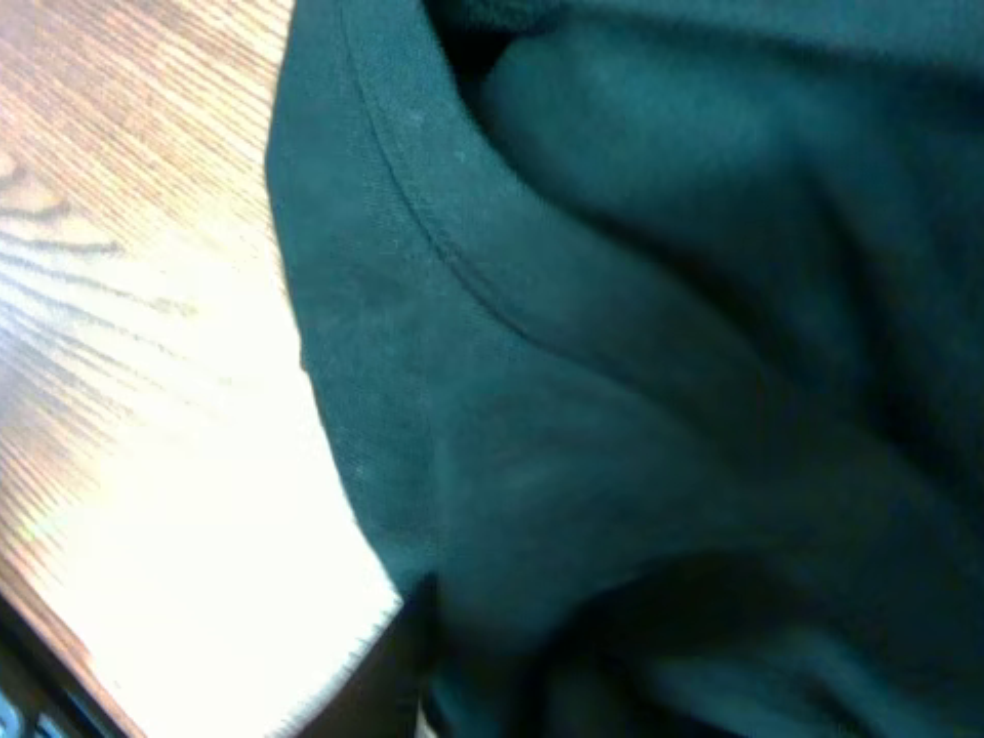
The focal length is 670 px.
**Question:** How far in front of the end effector tip, along its axis, is the black fabric at (714, 247)?
**Answer:** 83mm

**Question:** Figure out whether the black fabric at (714, 247) lies left or right of the hand.
**Answer:** right

